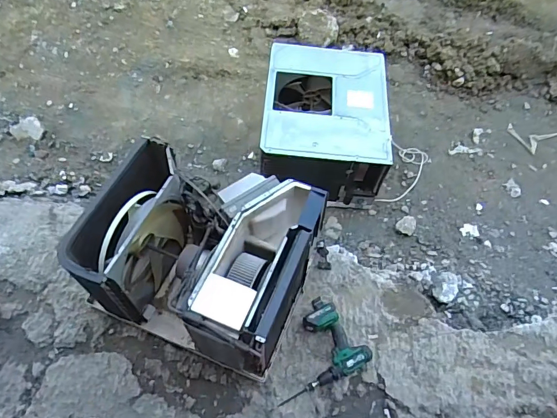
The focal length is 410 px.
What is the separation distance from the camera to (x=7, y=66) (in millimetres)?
2250

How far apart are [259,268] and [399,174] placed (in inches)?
43.68

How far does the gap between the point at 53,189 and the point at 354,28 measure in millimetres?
1854

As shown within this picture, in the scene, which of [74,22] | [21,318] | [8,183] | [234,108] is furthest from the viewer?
[74,22]

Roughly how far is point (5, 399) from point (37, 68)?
5.747 feet

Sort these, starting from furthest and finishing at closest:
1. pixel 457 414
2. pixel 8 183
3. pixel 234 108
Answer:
pixel 234 108 → pixel 8 183 → pixel 457 414

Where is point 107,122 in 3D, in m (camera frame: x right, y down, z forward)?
(-0.886, -0.446, 2.129)

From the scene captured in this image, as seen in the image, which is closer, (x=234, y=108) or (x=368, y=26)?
(x=234, y=108)

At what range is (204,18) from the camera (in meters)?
2.506

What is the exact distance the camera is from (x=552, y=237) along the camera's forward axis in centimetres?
186.2

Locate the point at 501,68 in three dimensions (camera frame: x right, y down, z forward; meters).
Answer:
(1.281, -0.807, 2.359)

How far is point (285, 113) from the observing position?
5.692ft

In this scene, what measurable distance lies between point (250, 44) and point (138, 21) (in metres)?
0.704

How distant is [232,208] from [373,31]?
173.9 cm

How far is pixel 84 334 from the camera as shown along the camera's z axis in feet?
4.474

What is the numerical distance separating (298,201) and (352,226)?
630 millimetres

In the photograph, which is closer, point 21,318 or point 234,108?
point 21,318

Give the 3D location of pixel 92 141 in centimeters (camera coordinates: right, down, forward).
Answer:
(-93.2, -33.7, 206.5)

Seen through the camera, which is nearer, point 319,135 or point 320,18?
point 319,135

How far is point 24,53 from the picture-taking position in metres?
2.289

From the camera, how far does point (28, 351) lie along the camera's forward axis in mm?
1335

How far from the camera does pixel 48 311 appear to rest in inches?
55.10

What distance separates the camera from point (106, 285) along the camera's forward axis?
3.621 ft
